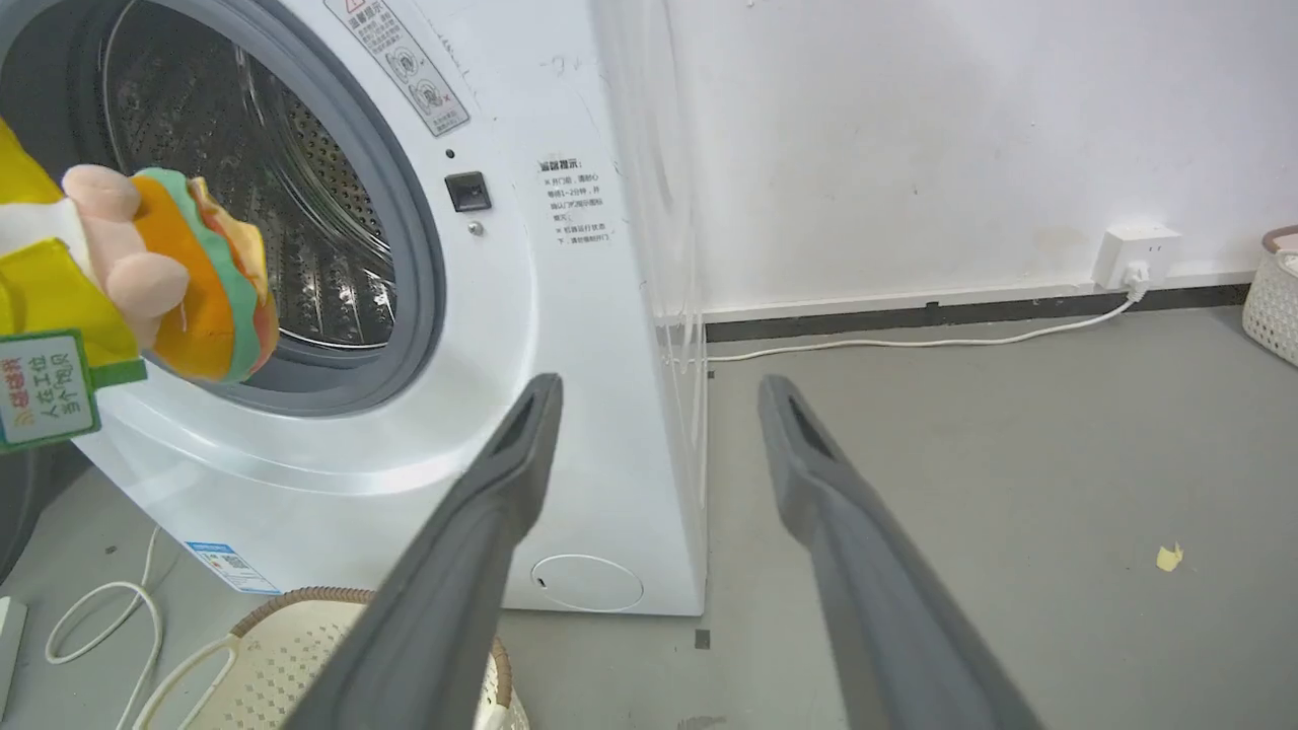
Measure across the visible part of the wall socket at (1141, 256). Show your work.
Actual size: about 10.9 cm
Opposite edges: (1099, 258), (1176, 255)
Size in the image = sqrt((1176 - 1099)^2 + (258 - 255)^2) = 77 px
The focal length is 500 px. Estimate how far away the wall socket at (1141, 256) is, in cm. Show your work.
Distance from the camera = focal length * actual size / size in the image = 500 * 10.9 / 77 = 70.8 cm
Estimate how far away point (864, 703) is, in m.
0.061
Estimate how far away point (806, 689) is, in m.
0.477
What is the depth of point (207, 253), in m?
0.271
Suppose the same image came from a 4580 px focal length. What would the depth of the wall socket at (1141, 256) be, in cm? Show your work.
Distance from the camera = focal length * actual size / size in the image = 4580 * 10.9 / 77 = 648.3 cm
